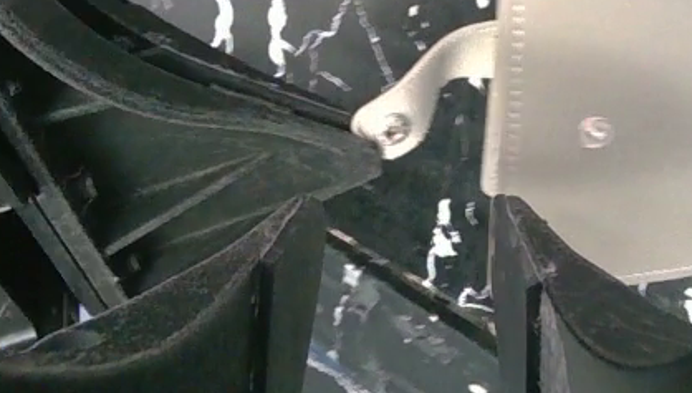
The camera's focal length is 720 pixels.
Depth reading at the spot at column 611, row 50 in centimetres?
=> 16.4 centimetres.
Which of the spot at column 484, row 110 and the spot at column 633, row 232 is the camera farther from?
=> The spot at column 484, row 110.
Tell me how far it is between the spot at column 305, row 78 and the spot at column 555, row 365. (Unit: centimetres)
=> 24.7 centimetres.
Estimate the distance that separates the spot at column 484, row 110 and the spot at column 520, row 67. (Unit: centimetres)
=> 8.8 centimetres.
camera-to-spot at column 305, row 78 minus camera-to-spot at column 520, row 67 in centimetres?
=> 13.9 centimetres.
